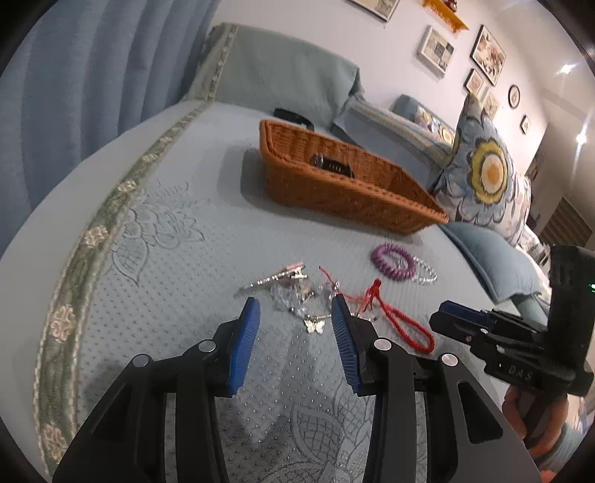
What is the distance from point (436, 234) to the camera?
43.9 centimetres

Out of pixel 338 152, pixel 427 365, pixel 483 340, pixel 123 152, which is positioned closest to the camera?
pixel 427 365

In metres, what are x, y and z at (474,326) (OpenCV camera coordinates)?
(0.139, 0.063, 0.131)

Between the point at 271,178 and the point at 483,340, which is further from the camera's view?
the point at 271,178

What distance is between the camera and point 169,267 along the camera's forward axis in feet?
0.494

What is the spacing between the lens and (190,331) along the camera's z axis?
0.401ft

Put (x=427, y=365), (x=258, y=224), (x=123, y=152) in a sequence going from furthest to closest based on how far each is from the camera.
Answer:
(x=123, y=152)
(x=258, y=224)
(x=427, y=365)

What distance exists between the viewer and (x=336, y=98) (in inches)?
39.44

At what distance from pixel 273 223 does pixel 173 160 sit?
0.181 m

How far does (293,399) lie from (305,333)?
0.049 metres

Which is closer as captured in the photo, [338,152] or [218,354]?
[218,354]

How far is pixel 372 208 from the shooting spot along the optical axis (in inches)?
10.61

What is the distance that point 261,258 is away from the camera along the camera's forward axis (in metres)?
0.190

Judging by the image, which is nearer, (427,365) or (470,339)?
(427,365)

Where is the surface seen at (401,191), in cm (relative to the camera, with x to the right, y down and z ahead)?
(19.6, -10.3, 39.3)

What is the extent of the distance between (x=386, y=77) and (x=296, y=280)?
1546mm

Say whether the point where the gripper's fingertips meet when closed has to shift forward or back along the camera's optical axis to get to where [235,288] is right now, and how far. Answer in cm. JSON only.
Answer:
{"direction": "forward", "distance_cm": 2.8}

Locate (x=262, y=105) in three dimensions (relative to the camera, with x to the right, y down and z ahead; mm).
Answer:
(-165, -667, 934)

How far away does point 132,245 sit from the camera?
15.0 cm

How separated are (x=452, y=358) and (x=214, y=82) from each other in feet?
3.851

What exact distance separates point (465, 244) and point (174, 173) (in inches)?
24.15

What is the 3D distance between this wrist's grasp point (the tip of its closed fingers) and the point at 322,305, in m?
0.050

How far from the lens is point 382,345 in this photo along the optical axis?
73 millimetres

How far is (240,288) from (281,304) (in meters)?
0.032

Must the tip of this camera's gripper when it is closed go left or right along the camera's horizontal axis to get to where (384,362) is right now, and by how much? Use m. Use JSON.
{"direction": "right", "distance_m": 0.030}

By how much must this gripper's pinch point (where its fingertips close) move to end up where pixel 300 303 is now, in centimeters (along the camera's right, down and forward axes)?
(0.3, 0.9, 3.8)

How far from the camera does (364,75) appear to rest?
1076 mm
